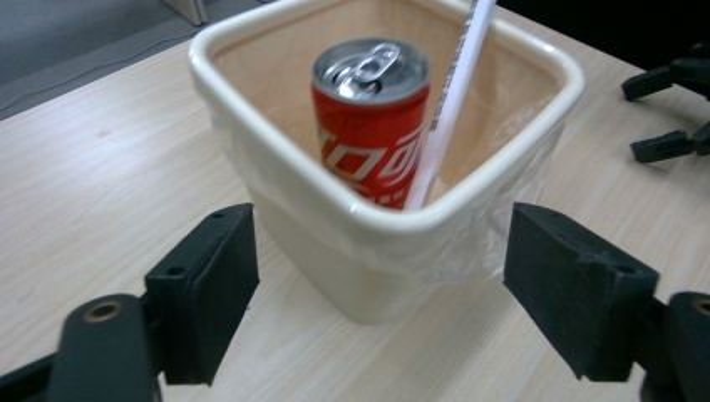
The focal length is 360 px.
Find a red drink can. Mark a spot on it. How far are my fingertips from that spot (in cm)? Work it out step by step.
Where the fingertips would meet: at (386, 225), depth ≈ 11.4 cm
Red drink can: at (370, 71), depth ≈ 16.7 cm
Ahead = object depth - fingertip depth = 16.7 - 11.4 = 5.3 cm
Right of the fingertips ≈ -0.2 cm
Down from the fingertips ≈ -6.7 cm
Straight-line distance = √(ahead² + right² + down²) = √(5.3² + (-0.2)² + (-6.7)²) = 8.5 cm
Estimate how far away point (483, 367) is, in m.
0.241
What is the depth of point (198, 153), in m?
0.338
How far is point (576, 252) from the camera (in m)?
0.072
